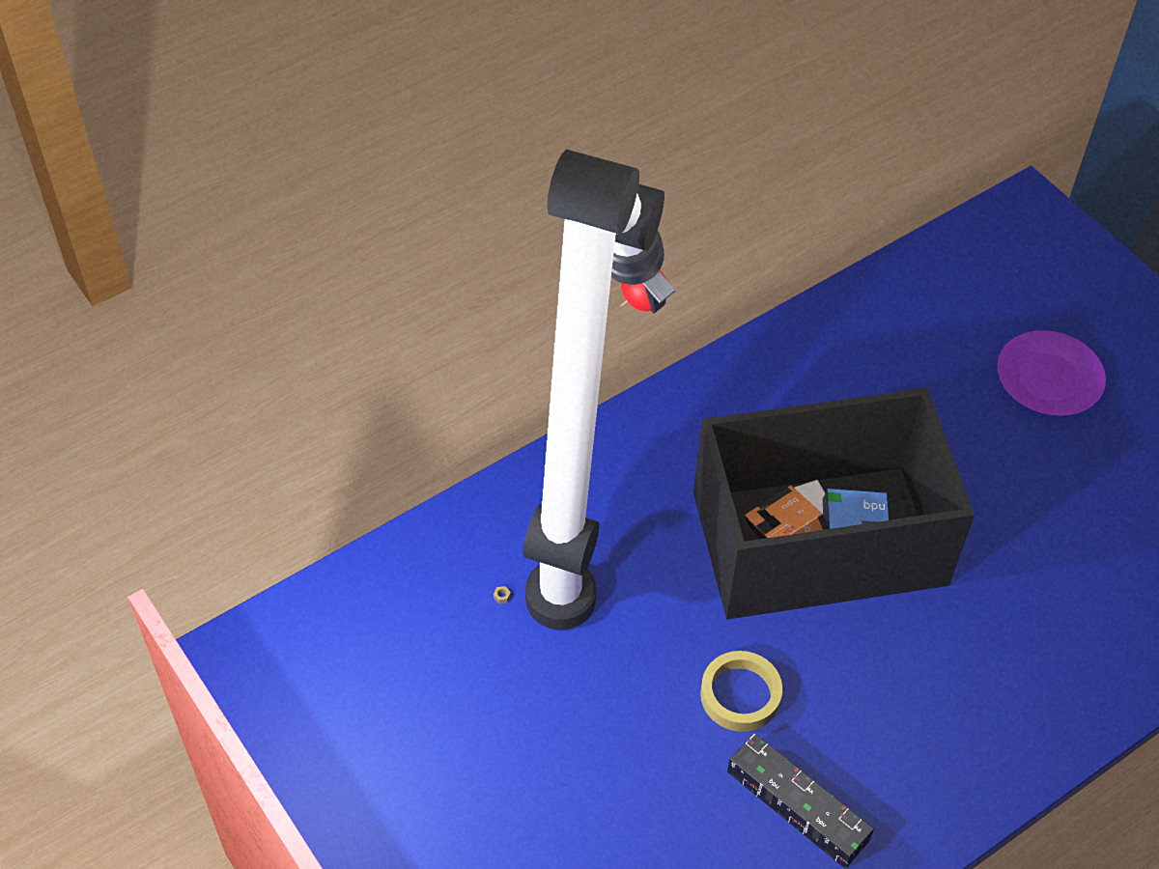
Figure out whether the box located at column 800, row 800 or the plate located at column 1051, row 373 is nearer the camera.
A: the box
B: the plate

A

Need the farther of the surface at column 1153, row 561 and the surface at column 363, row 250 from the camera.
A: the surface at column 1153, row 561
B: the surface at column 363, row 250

B

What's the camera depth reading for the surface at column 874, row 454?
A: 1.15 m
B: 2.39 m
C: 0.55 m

B

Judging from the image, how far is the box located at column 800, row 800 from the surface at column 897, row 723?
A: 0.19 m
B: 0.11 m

A

